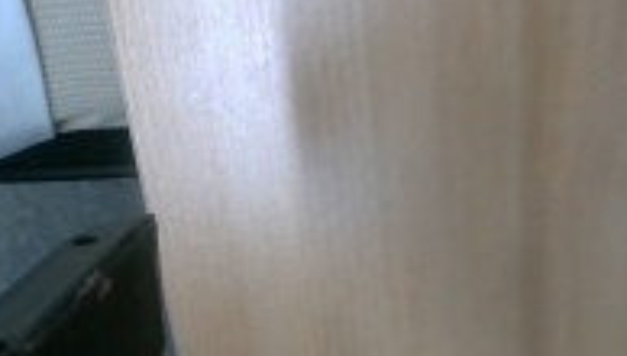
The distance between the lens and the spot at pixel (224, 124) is 15 cm.
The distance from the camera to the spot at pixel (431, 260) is 15 cm.
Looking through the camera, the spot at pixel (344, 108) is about 14 cm away.
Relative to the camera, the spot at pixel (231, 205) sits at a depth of 15 cm.
